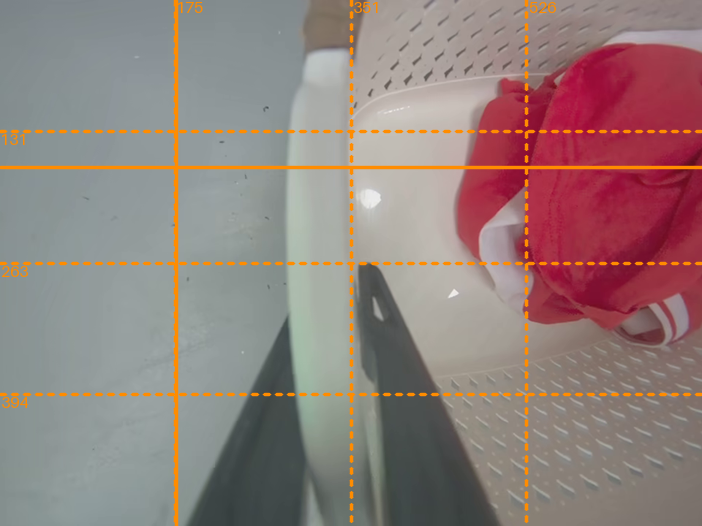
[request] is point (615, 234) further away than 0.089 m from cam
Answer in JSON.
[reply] {"result": true}
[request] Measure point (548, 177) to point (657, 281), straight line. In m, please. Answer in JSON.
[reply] {"result_m": 0.085}
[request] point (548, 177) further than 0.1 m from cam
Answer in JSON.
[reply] {"result": true}
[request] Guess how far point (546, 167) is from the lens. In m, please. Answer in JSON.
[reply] {"result_m": 0.211}
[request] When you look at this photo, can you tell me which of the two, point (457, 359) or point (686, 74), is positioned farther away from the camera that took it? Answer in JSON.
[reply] {"result": "point (457, 359)"}
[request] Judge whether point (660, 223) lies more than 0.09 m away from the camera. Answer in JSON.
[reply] {"result": true}
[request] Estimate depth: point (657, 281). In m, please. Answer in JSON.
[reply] {"result_m": 0.199}
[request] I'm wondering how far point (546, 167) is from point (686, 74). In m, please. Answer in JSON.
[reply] {"result_m": 0.077}
